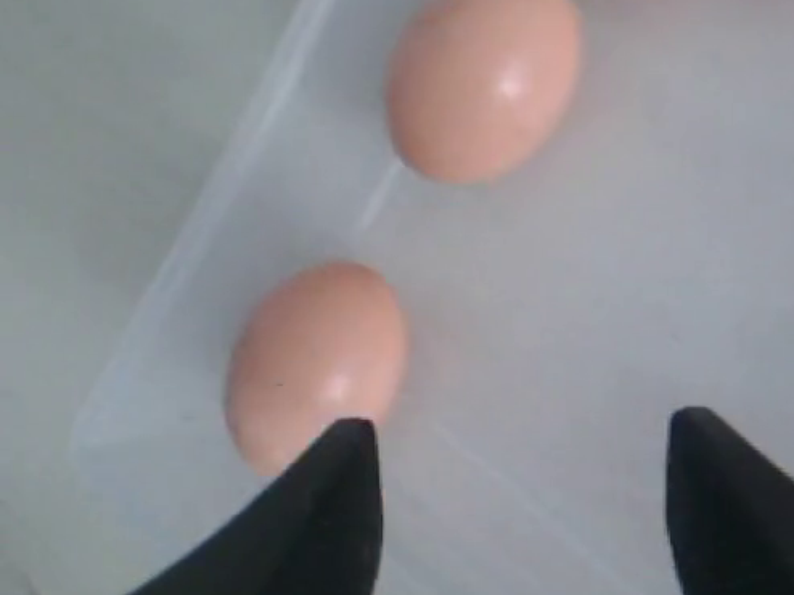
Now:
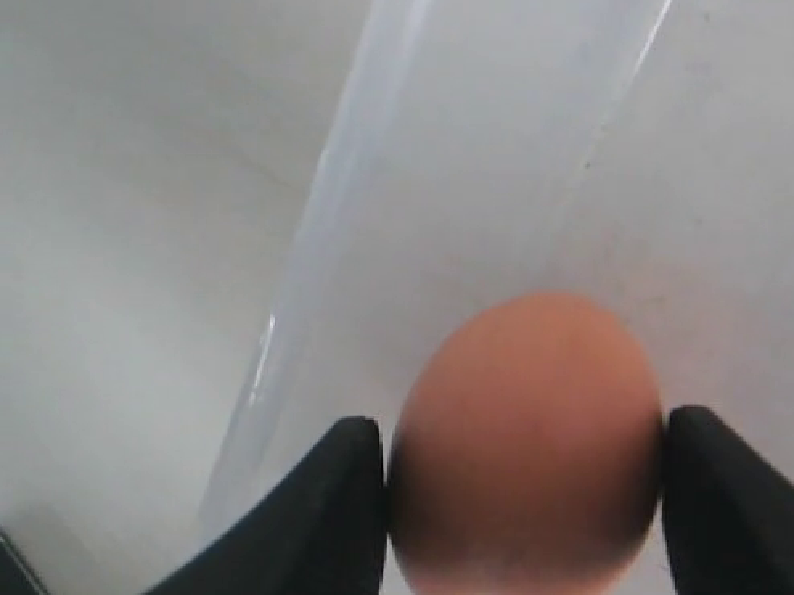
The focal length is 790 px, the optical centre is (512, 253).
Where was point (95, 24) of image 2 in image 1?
[26, 41]
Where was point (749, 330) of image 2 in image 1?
[452, 267]
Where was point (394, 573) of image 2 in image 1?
[195, 452]
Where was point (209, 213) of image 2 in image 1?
[94, 184]
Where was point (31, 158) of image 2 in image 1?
out of view
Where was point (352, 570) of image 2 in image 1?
on the gripper
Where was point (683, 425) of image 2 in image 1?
on the gripper
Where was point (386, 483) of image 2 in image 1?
on the gripper
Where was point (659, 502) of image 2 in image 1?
on the gripper
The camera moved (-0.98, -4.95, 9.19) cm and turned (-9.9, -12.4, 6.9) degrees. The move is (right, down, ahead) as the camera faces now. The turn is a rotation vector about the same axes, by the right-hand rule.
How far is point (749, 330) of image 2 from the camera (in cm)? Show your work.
Match in image 1: (452, 267)
Lens distortion: small
Corrected for the turn = (452, 267) rotated by (9.9, 12.4, -6.9) degrees = (618, 126)
Shift in y = 126 − 330 = -204 px
Pixels from centre = 126 − 253 = -127 px
Depth = (focal length × move down − pixels from centre × move ahead) ÷ shift = (790 × (-4.95) − (-127) × 9.19) ÷ (-204) = (-3910.5 − (-1167.13)) ÷ (-204) = -2743.37 ÷ (-204) = 13.4 cm
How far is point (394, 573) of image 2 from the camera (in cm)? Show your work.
Match in image 1: (195, 452)
Lens distortion: small
Corrected for the turn = (195, 452) rotated by (9.9, 12.4, -6.9) degrees = (402, 328)
Shift in y = 328 − 573 = -245 px
Pixels from centre = 328 − 253 = 75 px
Depth = (focal length × move down − pixels from centre × move ahead) ÷ shift = (790 × (-4.95) − 75 × 9.19) ÷ (-245) = (-3910.5 − 689.25) ÷ (-245) = -4599.75 ÷ (-245) = 18.8 cm
